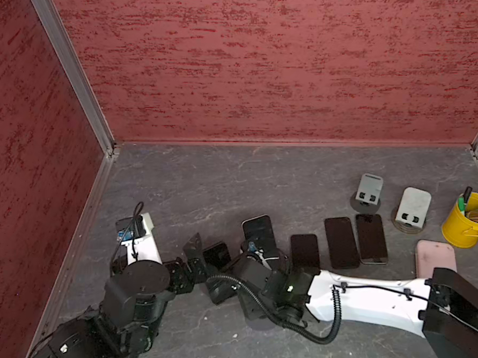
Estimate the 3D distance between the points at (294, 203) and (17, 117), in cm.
68.8
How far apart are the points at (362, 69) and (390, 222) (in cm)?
42.0
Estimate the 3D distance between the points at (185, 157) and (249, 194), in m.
0.249
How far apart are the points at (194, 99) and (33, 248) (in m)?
0.558
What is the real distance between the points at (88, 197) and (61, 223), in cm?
15.5
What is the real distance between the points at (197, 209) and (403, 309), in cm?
69.9
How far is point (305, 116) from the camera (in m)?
1.179
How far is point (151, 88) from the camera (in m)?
1.100
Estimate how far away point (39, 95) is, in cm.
91.7
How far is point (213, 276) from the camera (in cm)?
63.4
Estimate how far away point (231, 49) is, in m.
1.001
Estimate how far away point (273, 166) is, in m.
1.181
